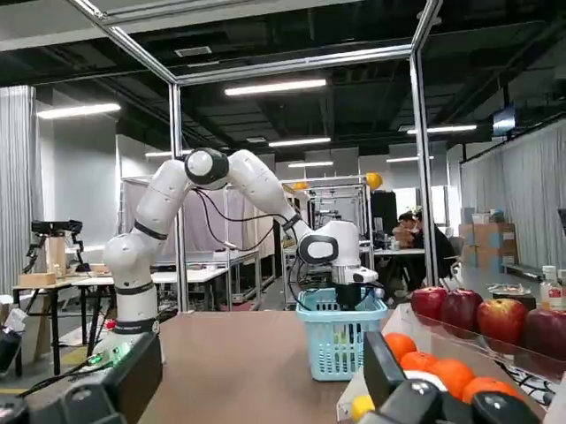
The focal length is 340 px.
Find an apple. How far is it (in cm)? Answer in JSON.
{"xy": [427, 299], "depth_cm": 66.3}
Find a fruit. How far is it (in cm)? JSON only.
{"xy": [455, 374], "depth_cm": 52.3}
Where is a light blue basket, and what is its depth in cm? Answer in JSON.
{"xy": [334, 330], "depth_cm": 83.7}
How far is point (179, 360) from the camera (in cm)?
101.7
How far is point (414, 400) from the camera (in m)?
0.089
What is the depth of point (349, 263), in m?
0.943
